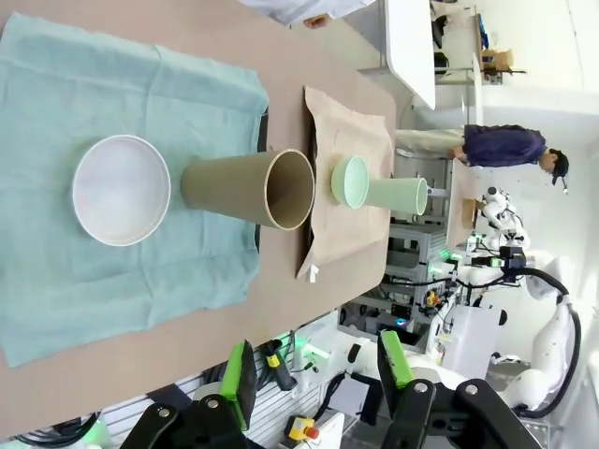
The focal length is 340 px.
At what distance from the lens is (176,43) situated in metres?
0.405

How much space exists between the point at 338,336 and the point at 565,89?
3.787 meters

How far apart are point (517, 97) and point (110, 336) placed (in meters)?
4.055

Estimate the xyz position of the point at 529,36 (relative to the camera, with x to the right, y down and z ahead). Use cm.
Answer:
(273.8, -226.5, 277.8)

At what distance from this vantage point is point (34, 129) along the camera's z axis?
0.857 feet

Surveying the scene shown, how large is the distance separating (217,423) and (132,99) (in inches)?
15.18

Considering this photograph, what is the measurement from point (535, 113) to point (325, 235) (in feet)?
11.732

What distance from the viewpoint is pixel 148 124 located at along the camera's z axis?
0.385 m

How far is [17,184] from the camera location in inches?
10.17

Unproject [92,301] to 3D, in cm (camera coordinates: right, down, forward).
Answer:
(-24.0, 8.3, 35.0)

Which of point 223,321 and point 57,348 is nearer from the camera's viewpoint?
point 57,348

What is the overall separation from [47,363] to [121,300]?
0.429 feet

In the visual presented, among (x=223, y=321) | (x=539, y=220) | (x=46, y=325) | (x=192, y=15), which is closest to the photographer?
(x=46, y=325)

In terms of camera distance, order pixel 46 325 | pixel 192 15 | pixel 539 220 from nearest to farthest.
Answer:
pixel 46 325, pixel 192 15, pixel 539 220

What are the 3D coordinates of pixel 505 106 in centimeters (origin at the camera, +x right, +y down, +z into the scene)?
(232.7, -137.8, 303.9)

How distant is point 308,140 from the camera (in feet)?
2.378

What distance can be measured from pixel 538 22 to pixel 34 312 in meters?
4.743

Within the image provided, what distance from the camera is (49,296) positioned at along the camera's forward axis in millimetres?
298

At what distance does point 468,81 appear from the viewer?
309.9cm

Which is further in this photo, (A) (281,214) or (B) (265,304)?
(B) (265,304)

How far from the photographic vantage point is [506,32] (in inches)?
114.85

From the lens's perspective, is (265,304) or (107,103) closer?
(107,103)

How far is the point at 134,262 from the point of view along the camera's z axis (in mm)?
401
